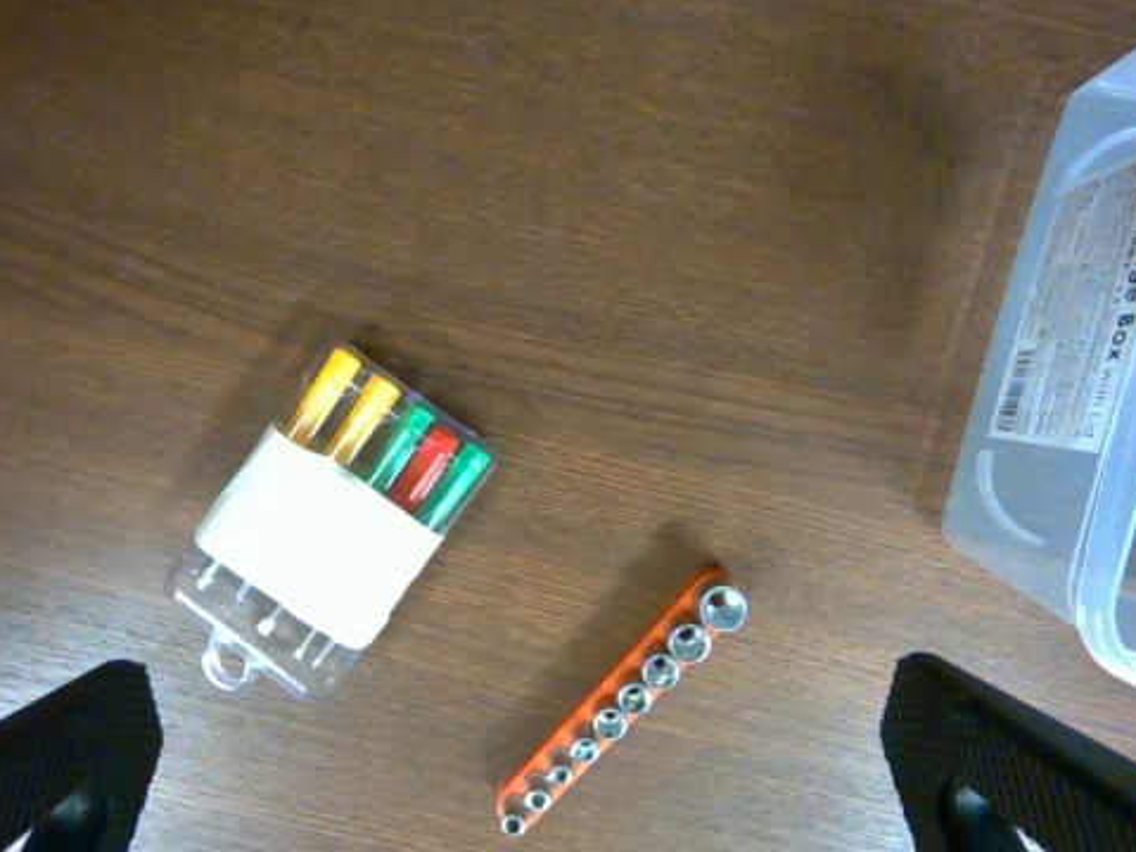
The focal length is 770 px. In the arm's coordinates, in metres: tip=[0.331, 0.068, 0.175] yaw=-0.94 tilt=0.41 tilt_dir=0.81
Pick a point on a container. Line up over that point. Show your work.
Container: pixel (1118, 485)
Where the gripper would land: (562, 495)
Gap right in the picture ≈ 0.128 m
Gap up in the picture ≈ 0.018 m
Picture right, in the arm's axes = (cos(yaw), sin(yaw)) = (cos(-0.94), sin(-0.94)) = (0.590, -0.808)
Picture up, in the arm's axes = (-sin(yaw), cos(yaw)) = (0.808, 0.590)
Move = gap right × picture right + gap up × picture up = 0.128 × (0.590, -0.808) + 0.018 × (0.808, 0.590) = (0.090, -0.093) m
Target = tip + move = (0.331, 0.068) + (0.090, -0.093) = (0.421, -0.025) m
Distance to move = √(0.090² + (-0.093)²) = 0.129 m
Lined up to begin with (within 0.02 m)? 0.129 ≥ 0.02, so no
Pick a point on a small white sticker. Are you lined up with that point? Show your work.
Small white sticker: pixel (1111, 221)
Where the gripper would land: (562, 495)
Gap right in the picture ≈ 0.147 m
Gap up in the picture ≈ 0.084 m
Picture right, in the arm's axes = (cos(yaw), sin(yaw)) = (cos(-0.94), sin(-0.94)) = (0.590, -0.808)
Picture up, in the arm's axes = (-sin(yaw), cos(yaw)) = (0.808, 0.590)
Move = gap right × picture right + gap up × picture up = 0.147 × (0.590, -0.808) + 0.084 × (0.808, 0.590) = (0.155, -0.069) m
Target = tip + move = (0.331, 0.068) + (0.155, -0.069) = (0.486, -0.001) m
Distance to move = √(0.155² + (-0.069)²) = 0.170 m
Lined up (within 0.02 m)? 0.170 ≥ 0.02, so no
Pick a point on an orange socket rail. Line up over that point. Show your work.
Orange socket rail: pixel (679, 615)
Where the gripper would land: (562, 495)
Gap right in the picture ≈ 0.041 m
Gap up in the picture ≈ -0.040 m
Picture right, in the arm's axes = (cos(yaw), sin(yaw)) = (cos(-0.94), sin(-0.94)) = (0.590, -0.808)
Picture up, in the arm's axes = (-sin(yaw), cos(yaw)) = (0.808, 0.590)
Move = gap right × picture right + gap up × picture up = 0.041 × (0.590, -0.808) + (-0.040) × (0.808, 0.590) = (-0.008, -0.057) m
Target = tip + move = (0.331, 0.068) + (-0.008, -0.057) = (0.323, 0.011) m
Distance to move = √((-0.008)² + (-0.057)²) = 0.058 m
Lined up to begin with (within 0.02 m)? 0.058 ≥ 0.02, so no
